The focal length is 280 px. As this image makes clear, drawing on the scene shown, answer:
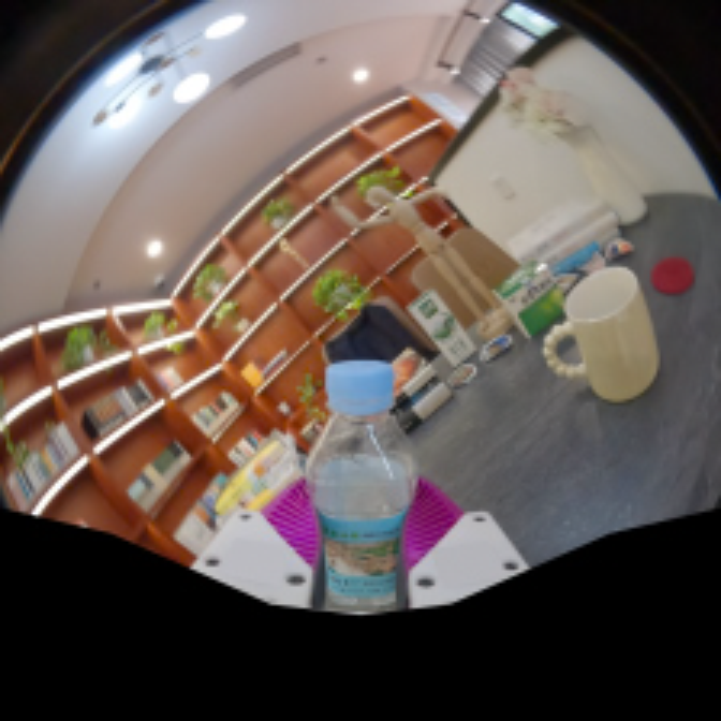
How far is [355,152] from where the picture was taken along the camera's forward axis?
2.052 m

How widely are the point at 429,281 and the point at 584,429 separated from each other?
3.025 ft

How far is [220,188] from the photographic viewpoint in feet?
5.810

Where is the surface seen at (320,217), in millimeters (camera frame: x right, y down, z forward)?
(-363, -1223, 2195)

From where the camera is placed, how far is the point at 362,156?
2060mm

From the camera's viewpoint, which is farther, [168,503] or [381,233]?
[381,233]

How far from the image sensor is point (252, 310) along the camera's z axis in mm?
2409

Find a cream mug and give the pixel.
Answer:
(603,333)

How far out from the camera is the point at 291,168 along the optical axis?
6.559 ft

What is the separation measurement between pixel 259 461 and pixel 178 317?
2630 mm

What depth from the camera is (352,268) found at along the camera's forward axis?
2308 mm

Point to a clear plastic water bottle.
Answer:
(362, 510)

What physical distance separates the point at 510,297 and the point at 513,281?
4.7 cm

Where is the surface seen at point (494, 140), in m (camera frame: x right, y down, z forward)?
(0.408, -0.678, 0.585)

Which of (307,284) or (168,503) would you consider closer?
(168,503)

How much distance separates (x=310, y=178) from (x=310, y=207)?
327mm

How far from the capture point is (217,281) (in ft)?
7.249

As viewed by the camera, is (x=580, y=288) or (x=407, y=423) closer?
(x=580, y=288)

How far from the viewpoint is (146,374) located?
1529 mm

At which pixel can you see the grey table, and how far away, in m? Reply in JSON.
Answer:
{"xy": [516, 436], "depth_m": 0.215}
